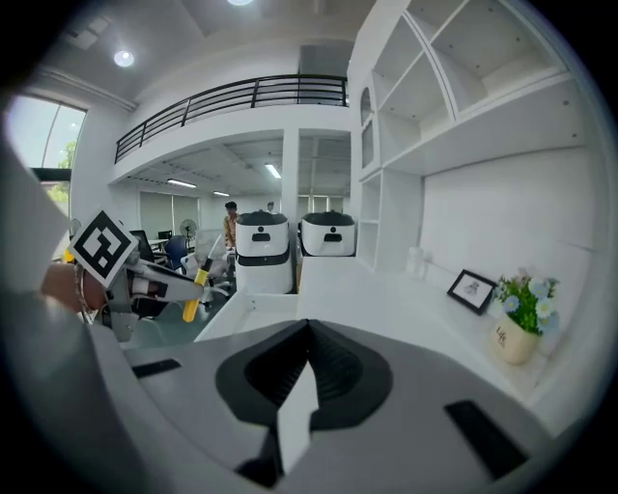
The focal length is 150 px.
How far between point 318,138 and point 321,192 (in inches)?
114.86

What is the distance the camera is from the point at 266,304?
559mm

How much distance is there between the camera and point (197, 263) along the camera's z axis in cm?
172.9

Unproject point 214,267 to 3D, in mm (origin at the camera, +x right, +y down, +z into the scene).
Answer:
(-1203, 241, 1597)

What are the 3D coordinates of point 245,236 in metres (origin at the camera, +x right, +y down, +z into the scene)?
(-0.614, -0.107, 1.277)

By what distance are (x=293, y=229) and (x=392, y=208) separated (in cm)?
160.9

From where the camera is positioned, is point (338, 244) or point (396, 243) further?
point (338, 244)

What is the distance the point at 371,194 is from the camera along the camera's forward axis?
2.799 feet

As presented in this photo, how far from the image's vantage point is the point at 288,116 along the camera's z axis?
1737 millimetres

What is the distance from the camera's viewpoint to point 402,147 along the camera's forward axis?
55.4cm

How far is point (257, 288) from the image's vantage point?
1.379m

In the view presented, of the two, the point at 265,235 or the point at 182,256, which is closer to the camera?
the point at 265,235

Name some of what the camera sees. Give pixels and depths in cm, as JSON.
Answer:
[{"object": "screwdriver", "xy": [191, 304], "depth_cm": 18.0}]

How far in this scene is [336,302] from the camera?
0.442 meters

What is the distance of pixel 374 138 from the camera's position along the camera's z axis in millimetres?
584

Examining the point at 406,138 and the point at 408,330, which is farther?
the point at 406,138

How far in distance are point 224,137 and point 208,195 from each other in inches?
182.78

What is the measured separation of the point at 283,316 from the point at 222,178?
5.639 m
